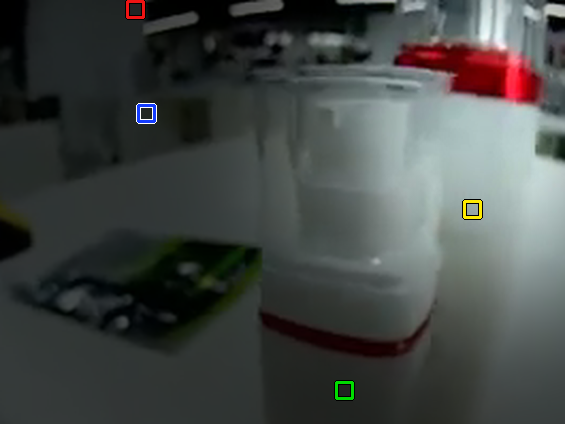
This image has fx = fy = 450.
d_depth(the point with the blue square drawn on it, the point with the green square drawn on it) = 340 cm
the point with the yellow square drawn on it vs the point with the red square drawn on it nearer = the point with the yellow square drawn on it
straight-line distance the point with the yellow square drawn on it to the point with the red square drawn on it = 480 cm
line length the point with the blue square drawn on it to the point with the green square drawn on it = 367 cm
